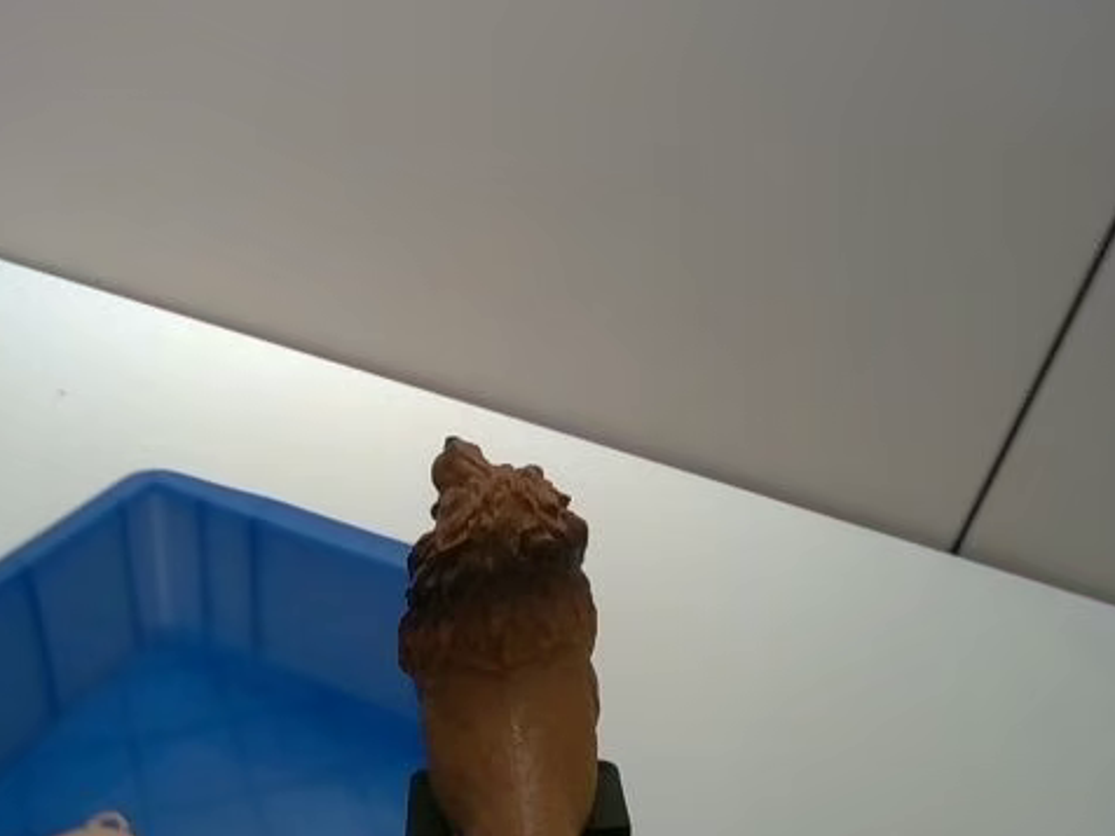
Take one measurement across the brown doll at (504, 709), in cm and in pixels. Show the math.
Physical size ≈ 3.0 cm
Opposite edges: (422, 712), (597, 707)
Apparent size = sqrt((597 - 422)^2 + (712 - 707)^2) = 175 px
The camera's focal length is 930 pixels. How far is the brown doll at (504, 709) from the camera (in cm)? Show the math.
Depth = focal length * physical size / apparent size = 930 * 3.0 / 175 = 15.9 cm
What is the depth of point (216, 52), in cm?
53.6
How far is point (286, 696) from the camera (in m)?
0.353
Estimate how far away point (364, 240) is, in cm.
56.1
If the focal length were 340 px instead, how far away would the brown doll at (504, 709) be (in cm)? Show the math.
Depth = focal length * physical size / apparent size = 340 * 3.0 / 175 = 5.8 cm
